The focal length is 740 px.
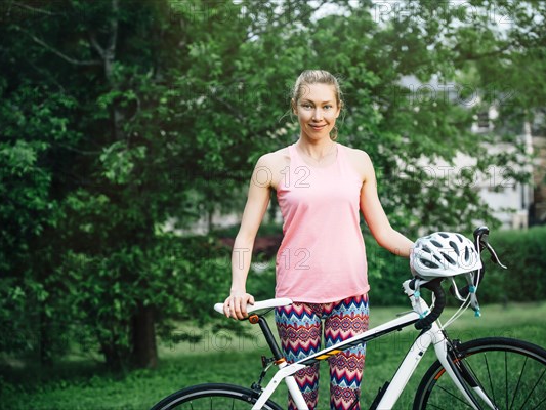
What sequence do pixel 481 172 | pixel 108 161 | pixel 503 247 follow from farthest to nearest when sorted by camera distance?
1. pixel 503 247
2. pixel 481 172
3. pixel 108 161

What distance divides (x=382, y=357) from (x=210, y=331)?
2279 millimetres

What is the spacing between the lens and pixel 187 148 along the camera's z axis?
8.62 m

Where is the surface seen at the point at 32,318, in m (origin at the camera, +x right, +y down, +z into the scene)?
(-2.75, 1.29, 8.44)

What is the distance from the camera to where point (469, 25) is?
8797mm

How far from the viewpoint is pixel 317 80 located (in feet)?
9.67

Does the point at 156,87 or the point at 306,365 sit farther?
the point at 156,87

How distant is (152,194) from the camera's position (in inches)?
336

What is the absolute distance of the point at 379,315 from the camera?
589 inches

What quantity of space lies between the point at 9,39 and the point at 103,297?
3.23m

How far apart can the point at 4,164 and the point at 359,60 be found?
3920 mm

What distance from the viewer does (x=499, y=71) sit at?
8963mm

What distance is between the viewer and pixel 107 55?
345 inches

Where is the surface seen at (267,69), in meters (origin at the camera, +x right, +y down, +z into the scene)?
(-0.05, -1.37, 7.47)

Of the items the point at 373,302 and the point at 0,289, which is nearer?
the point at 0,289

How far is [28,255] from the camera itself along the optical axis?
851 cm

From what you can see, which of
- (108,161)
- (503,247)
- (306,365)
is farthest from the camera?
(503,247)

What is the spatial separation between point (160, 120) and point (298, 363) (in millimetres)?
6014

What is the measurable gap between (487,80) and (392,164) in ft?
6.69

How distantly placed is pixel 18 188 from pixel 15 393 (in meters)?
2.71

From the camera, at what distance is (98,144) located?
913 cm

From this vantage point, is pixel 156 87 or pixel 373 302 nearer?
pixel 156 87

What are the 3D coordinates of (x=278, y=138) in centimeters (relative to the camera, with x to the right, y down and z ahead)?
(6, -71, 798)
